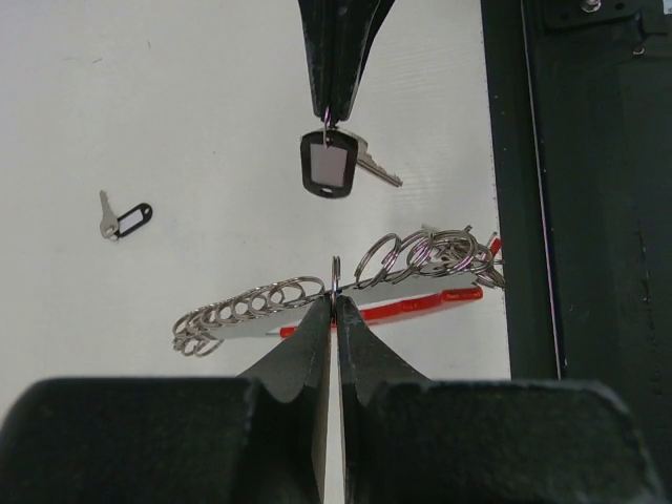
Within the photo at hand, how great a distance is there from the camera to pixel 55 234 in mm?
435

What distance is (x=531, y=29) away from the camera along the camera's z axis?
353mm

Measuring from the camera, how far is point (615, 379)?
0.969 feet

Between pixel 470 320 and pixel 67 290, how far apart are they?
15.57 inches

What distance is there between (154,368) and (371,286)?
320mm

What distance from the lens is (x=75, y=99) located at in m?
0.459

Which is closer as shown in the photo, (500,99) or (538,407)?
(538,407)

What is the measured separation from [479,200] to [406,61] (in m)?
0.146

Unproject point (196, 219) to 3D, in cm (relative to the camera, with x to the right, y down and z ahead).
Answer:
(-13.7, -3.7, 39.9)

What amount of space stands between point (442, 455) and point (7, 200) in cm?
57.8

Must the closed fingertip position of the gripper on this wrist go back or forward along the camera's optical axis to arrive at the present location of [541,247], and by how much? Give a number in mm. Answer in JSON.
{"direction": "forward", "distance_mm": 178}

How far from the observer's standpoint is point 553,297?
319mm

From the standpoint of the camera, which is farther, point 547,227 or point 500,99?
point 500,99

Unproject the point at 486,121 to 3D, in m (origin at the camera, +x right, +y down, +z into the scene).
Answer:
(0.127, -0.117, 0.351)

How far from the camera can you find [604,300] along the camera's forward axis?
1.003ft

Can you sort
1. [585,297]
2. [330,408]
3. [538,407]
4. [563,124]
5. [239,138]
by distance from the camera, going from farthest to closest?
[239,138] → [563,124] → [585,297] → [330,408] → [538,407]

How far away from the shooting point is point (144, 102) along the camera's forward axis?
17.18 inches

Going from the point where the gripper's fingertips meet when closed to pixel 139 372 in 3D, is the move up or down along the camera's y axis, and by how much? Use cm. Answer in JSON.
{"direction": "down", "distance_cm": 9.0}

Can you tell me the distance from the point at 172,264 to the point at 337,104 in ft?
1.018

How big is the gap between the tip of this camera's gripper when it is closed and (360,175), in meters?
0.237

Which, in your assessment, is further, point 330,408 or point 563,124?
point 563,124

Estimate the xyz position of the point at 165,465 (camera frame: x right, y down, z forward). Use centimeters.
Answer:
(-1.3, 1.5, 3.0)

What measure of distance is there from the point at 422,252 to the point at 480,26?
325mm

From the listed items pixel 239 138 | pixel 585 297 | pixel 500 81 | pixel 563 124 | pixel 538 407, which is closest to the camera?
pixel 538 407

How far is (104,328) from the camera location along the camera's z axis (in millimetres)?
403

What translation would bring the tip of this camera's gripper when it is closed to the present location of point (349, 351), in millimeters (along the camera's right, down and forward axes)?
(4, 4, -55)

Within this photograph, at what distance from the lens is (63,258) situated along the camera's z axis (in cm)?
42.8
